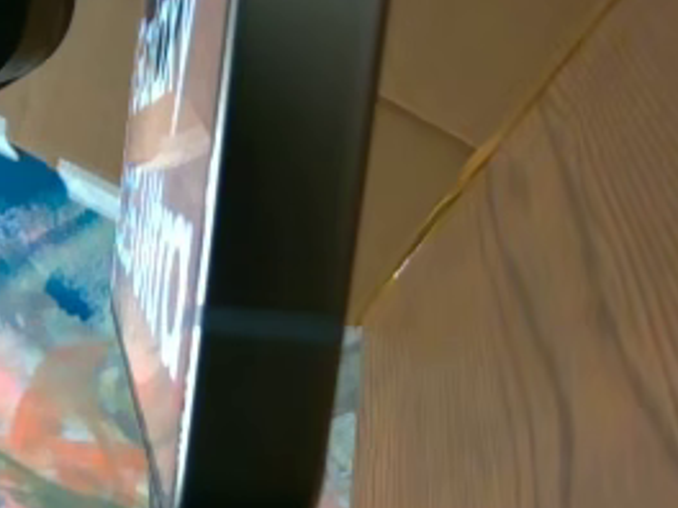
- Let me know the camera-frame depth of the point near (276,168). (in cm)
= 5.5
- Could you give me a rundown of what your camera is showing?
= A flat-sided object with a dark side and a glossy face with white lettering stands out close to my camera. A brown wood-grain surface fills the right, with plain tan surfaces behind it. At the lower left is a colourful, paint-like pattern in blue, orange and white, and part of something dark and rounded shows in the top left corner.
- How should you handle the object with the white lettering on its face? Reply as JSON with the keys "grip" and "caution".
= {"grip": "Close on two opposite flat sides with gentle, even pressure", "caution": "Avoid squeezing hard or scraping the glossy printed face"}
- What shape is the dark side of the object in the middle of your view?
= It is a long, flat, roughly rectangular strip.
